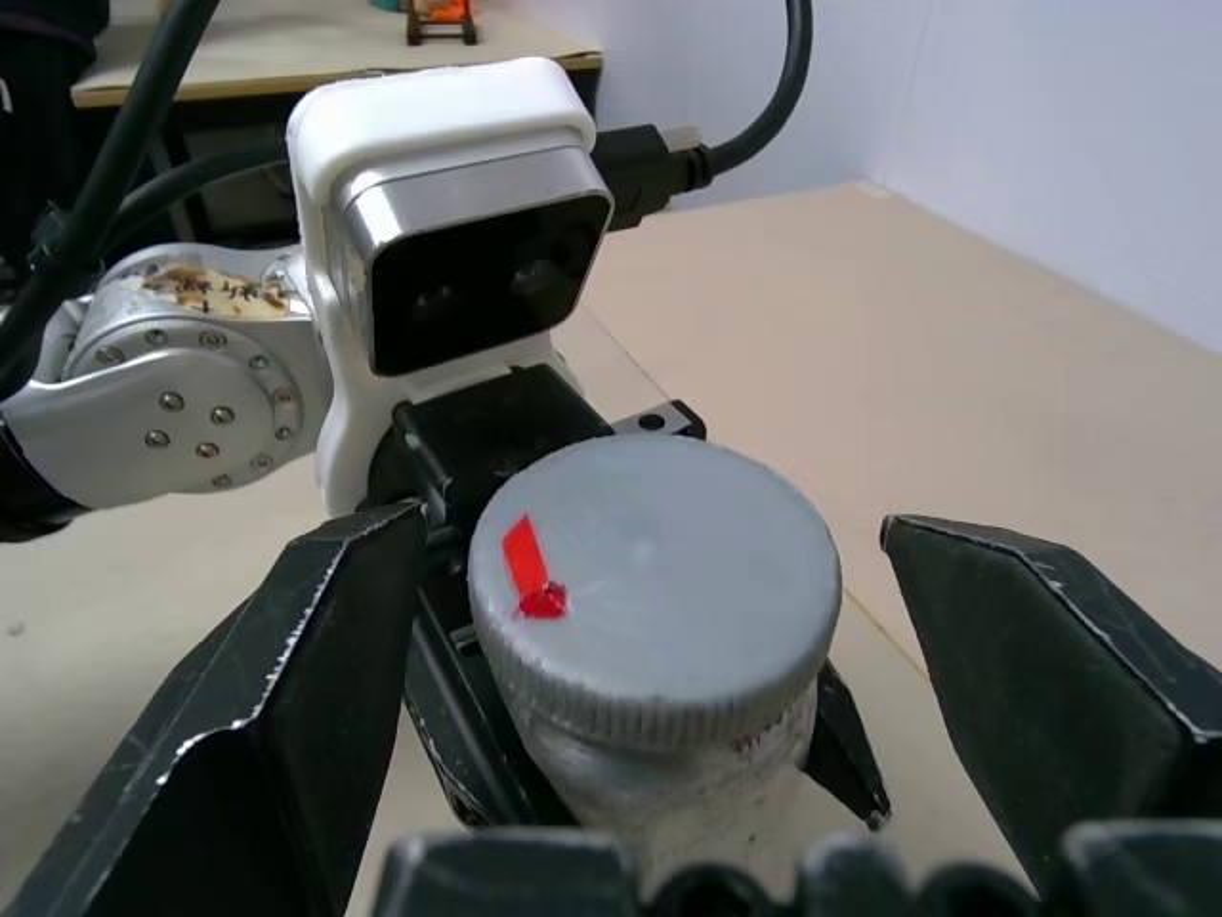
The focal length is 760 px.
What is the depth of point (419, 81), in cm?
11.6
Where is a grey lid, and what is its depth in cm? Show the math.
Position in the image: (697, 568)
Edges: (470, 591), (839, 591)
Size in pixels = 839 - 470 = 369 px
Real size: about 4.6 cm
Depth = focal length * real size / size in pixels = 760 * 4.6 / 369 = 9.5 cm
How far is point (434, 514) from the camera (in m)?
0.139
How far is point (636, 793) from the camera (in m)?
0.088
